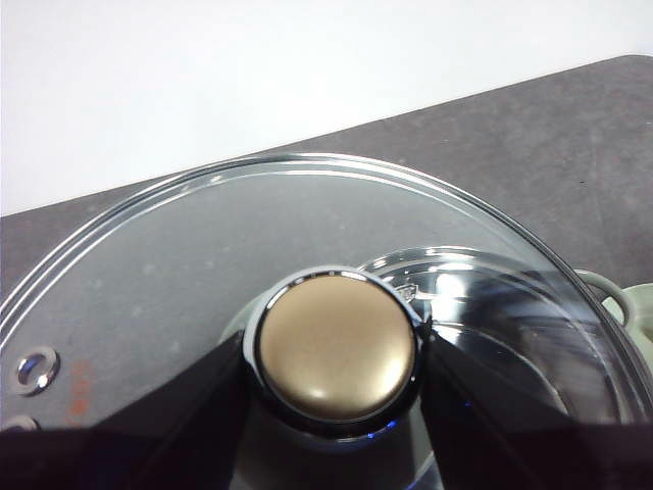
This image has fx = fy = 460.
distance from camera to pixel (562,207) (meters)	0.626
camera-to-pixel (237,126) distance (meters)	0.760
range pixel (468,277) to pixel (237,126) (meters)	0.658
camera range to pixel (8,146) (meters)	0.664
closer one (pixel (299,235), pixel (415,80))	pixel (299,235)
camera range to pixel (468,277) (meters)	0.171
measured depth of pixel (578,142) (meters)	0.727
